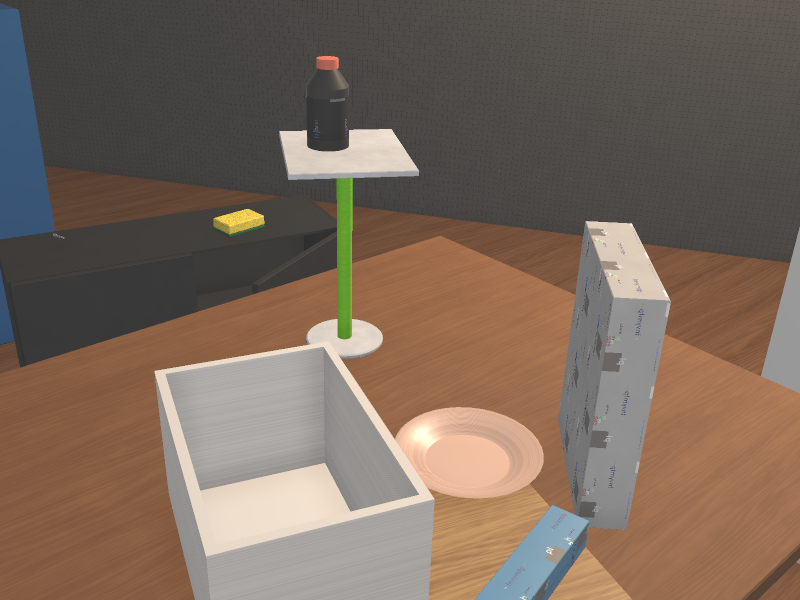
As the crow flies, the plate at <471, 452> to the box at <610, 371> is 10.7 inches.
The camera is separated from the plate at <471, 452> by 42.2 inches.
The box at <610, 371> has a depth from the camera of 34.1 inches.
When point <525, 558> and point <254, 464> are compared by distance to the camera, the closer is point <525, 558>.
The z-distance from the camera to the bottle at <327, 107> is 45.5 inches.
Point <543, 17> appears at a camera distance of 126.8 inches.
